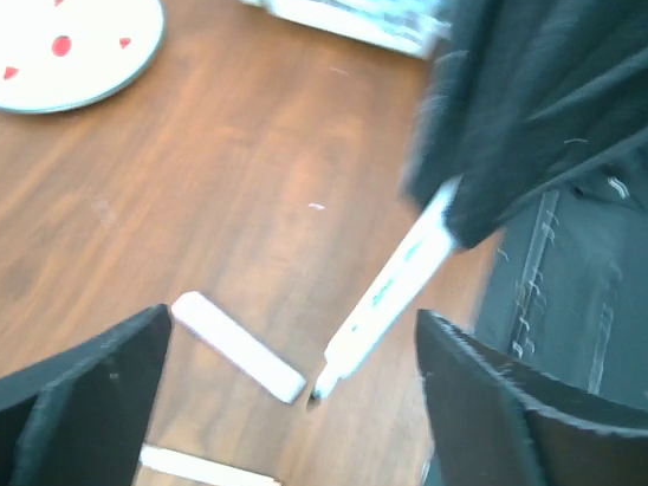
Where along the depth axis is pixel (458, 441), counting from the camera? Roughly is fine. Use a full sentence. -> Pixel (458, 441) appears at a camera distance of 0.11 metres.
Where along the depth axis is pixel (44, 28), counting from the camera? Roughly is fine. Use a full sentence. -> Pixel (44, 28) appears at a camera distance of 0.50 metres.
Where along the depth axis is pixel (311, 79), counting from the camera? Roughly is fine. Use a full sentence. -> Pixel (311, 79) appears at a camera distance of 0.48 metres.
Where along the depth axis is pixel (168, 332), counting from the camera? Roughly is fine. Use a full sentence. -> Pixel (168, 332) appears at a camera distance of 0.15 metres.
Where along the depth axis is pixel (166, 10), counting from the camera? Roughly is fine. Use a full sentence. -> Pixel (166, 10) appears at a camera distance of 0.52 metres.
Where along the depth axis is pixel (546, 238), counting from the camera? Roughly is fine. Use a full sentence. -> Pixel (546, 238) appears at a camera distance of 0.41 metres.
